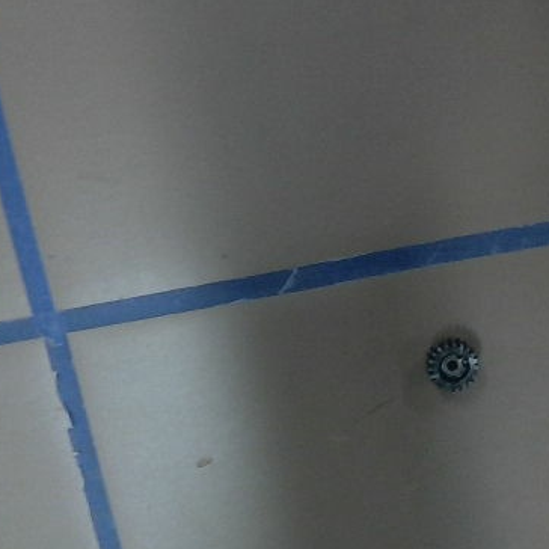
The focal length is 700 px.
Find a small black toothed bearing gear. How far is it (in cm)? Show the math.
Pixel: (451, 359)
Edge pixels: (453, 338), (453, 391)
Span in pixels = 391 - 338 = 53 px
Real span: about 2.2 cm
Distance = focal length * real span / span in pixels = 700 * 2.2 / 53 = 29.1 cm
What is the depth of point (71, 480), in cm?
29.8
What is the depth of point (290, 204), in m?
0.273
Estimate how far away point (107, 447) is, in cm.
29.5
